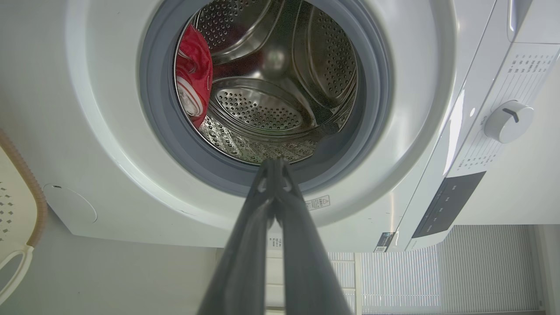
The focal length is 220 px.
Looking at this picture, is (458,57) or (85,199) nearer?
(458,57)

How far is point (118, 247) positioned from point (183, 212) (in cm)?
44.2

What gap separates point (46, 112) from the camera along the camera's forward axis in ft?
0.979

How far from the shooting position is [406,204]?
0.366 meters

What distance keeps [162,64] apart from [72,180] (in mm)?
286

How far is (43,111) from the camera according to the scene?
29.8 cm

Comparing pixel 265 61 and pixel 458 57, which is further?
pixel 265 61

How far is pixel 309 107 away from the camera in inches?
27.59

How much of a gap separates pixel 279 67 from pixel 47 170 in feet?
1.856

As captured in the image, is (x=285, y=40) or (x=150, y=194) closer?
(x=150, y=194)

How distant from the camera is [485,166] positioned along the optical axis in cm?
33.5

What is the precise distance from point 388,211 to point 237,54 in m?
0.544

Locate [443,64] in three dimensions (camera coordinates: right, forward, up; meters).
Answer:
(0.196, 0.247, 0.103)

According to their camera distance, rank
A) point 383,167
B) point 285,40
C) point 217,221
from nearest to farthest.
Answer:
point 383,167
point 217,221
point 285,40

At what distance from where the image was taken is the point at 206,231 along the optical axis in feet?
1.390

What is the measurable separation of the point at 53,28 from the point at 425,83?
458 mm

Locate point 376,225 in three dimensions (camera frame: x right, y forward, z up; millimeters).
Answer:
(180, 394, -135)

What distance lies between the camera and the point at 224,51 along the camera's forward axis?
60.8 centimetres

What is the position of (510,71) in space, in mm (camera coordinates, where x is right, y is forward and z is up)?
(288, 250, 99)

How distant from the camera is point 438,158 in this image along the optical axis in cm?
31.6

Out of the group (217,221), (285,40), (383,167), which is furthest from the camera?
(285,40)

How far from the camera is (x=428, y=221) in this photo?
39.7 cm

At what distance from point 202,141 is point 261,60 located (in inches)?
13.19
